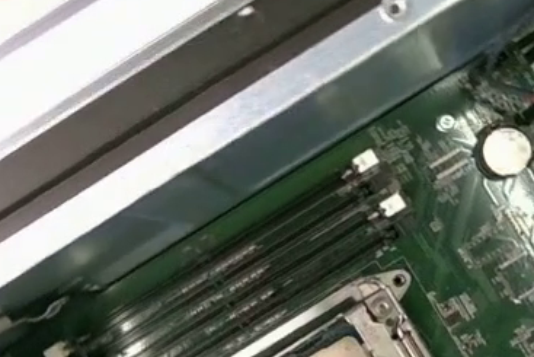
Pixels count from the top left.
Input: 0.013 m: is the round silver coin battery located at [504, 150] wider than that? Write 1 for yes and 0 for no.
Output: 1
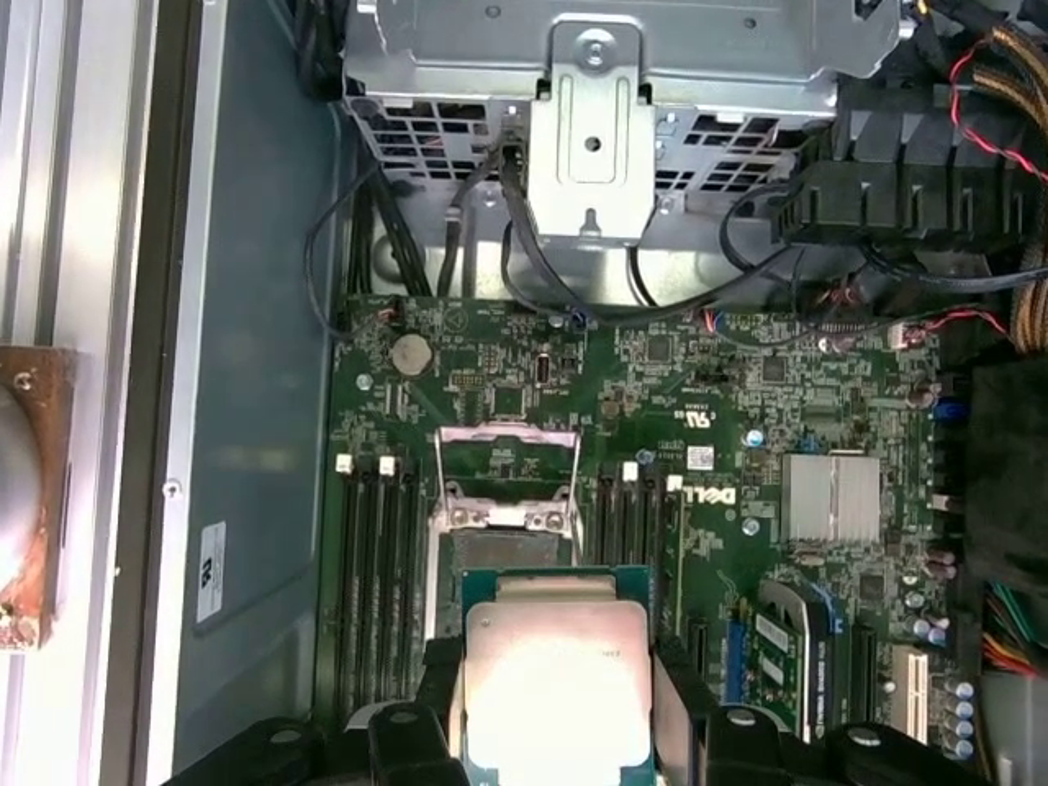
Input: 0.1 m: is the finned silver heatsink located at [831, 496] wider than that? Write 1 for yes and 0 for no.
Output: 0
